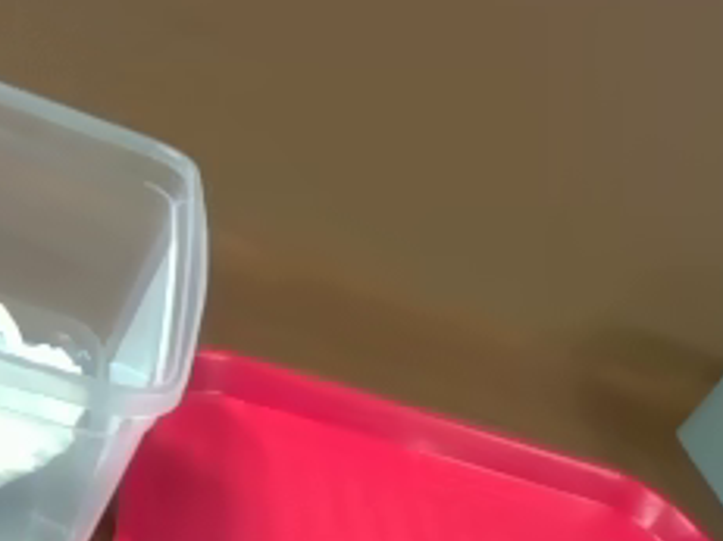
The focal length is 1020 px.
Which sits in front relative to the camera, point [233, 198] or point [671, 536]?
Answer: Point [671, 536]
Guess how far point [687, 511] is from the lens.
Answer: Around 0.565 m
From this vantage point, how far off is point [261, 145]?
Answer: Around 0.606 m
For point [23, 323] and point [708, 473], whose distance to the camera is larger?
Answer: Point [708, 473]
What's the camera's distance to point [593, 29]?
Answer: Around 0.604 m
